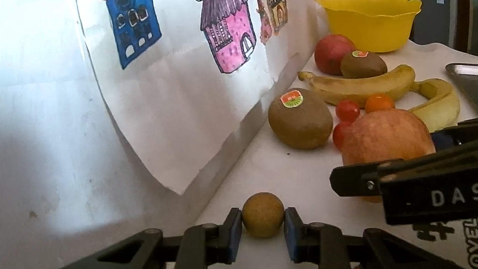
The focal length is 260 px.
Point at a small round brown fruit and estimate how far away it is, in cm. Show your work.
Pixel: (263, 214)
Opposite edges: (263, 192), (263, 238)
Apparent span = 238 - 192 = 46 px
Real span: about 2.8 cm
Depth = focal length * real span / apparent span = 260 * 2.8 / 46 = 15.8 cm
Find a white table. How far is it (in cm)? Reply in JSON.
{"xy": [288, 175], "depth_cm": 20.9}
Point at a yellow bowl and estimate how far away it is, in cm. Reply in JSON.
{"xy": [369, 19], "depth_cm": 37.1}
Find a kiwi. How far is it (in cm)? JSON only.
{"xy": [299, 119], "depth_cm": 21.5}
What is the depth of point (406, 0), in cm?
42.7
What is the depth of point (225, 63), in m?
0.197
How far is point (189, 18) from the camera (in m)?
0.154
